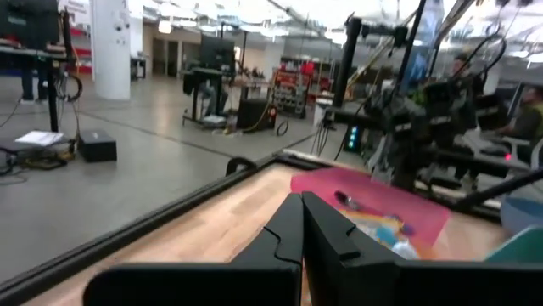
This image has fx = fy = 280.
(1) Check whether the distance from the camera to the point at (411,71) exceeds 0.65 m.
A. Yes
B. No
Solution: A.
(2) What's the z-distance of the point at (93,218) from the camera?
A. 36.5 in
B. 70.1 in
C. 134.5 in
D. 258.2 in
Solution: B.
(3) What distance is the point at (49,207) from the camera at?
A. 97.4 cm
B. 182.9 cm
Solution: B.
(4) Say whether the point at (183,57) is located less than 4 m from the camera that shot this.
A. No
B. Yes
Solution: A.
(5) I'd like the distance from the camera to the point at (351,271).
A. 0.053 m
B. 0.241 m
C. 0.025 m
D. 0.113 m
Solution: A.
